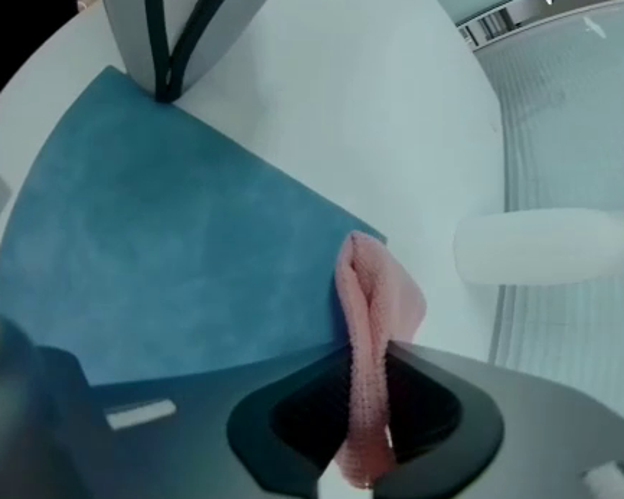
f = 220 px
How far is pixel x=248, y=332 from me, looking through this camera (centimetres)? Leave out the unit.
11.6
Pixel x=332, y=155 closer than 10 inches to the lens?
yep
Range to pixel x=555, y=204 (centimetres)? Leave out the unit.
25.9
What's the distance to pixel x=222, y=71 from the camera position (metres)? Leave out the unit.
0.114
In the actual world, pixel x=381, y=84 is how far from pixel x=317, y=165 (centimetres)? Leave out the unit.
12.9
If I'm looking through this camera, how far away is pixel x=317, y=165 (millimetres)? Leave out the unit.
147
